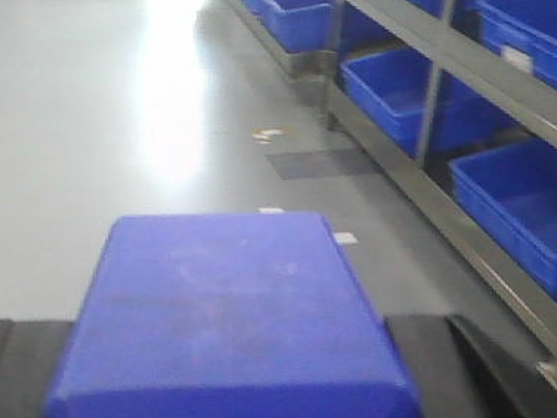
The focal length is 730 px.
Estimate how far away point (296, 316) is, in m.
0.094
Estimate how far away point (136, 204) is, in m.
2.023
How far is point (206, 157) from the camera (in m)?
2.321
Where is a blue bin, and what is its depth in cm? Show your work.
Pixel: (231, 405)
Endpoints: (53, 379), (408, 379)
Span in the image = 408 − 53 = 355 px
Actual span ≈ 4.1 cm
Distance from the camera = focal length × actual span ÷ span in the image = 730 × 4.1 ÷ 355 = 8.4 cm
